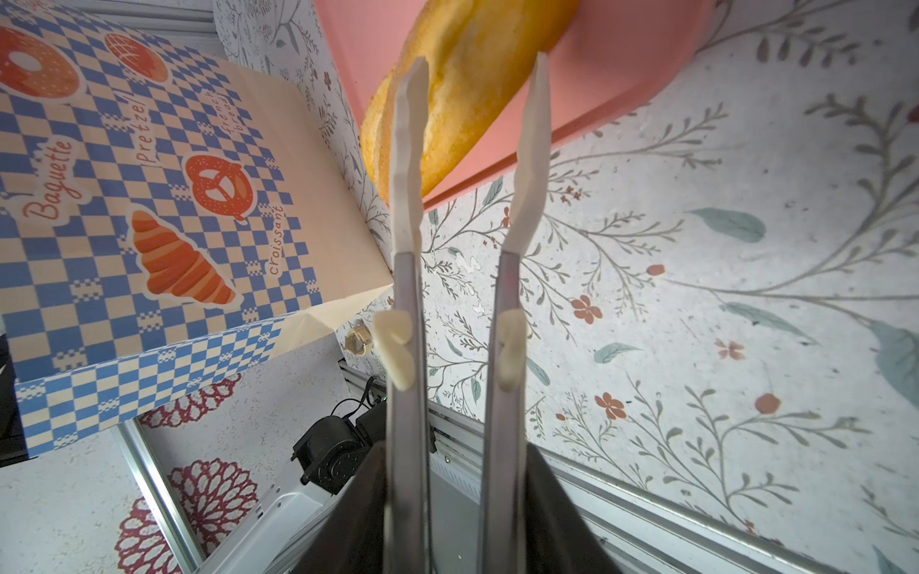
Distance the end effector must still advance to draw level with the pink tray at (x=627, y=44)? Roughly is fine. 0.10 m or so.
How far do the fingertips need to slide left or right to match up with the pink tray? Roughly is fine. 0.07 m right, more or less.
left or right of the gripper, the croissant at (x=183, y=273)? Left!
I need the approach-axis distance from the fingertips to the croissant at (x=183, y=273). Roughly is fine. 0.15 m.
